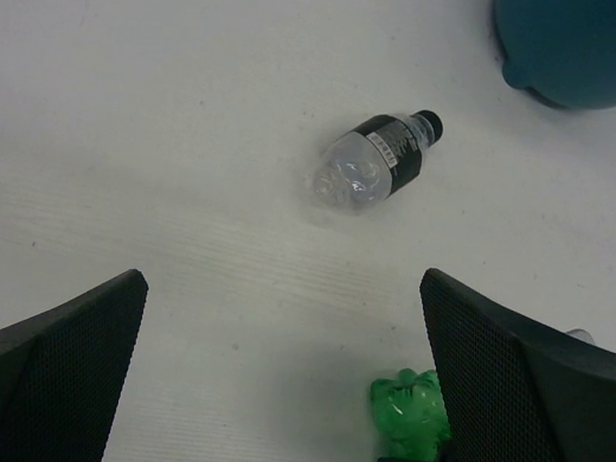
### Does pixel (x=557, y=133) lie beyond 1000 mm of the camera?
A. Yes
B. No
B.

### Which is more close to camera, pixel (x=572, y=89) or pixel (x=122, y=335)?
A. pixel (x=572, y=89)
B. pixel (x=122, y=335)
B.

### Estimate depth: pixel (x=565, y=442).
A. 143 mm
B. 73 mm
B.

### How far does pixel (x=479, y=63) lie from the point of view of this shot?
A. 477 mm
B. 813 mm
A.

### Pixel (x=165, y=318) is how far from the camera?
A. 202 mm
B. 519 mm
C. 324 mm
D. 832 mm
C.

